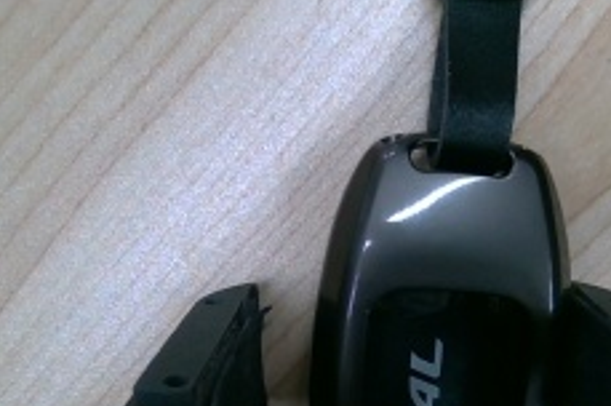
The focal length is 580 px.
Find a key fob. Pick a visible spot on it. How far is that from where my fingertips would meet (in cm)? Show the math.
Where the fingertips would meet: at (402, 327), depth ~ 11.2 cm
Key fob: at (446, 279), depth ~ 8.1 cm
Ahead = object depth - fingertip depth = 8.1 - 11.2 = -3.1 cm
Right of the fingertips ~ 0.3 cm
Down from the fingertips ~ -0.9 cm
Total distance = sqrt(ahead**2 + right**2 + down**2) = sqrt((-3.1)**2 + 0.3**2 + (-0.9)**2) = 3.2 cm
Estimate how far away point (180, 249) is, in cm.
10.5
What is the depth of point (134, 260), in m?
0.106
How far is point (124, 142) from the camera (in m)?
0.103
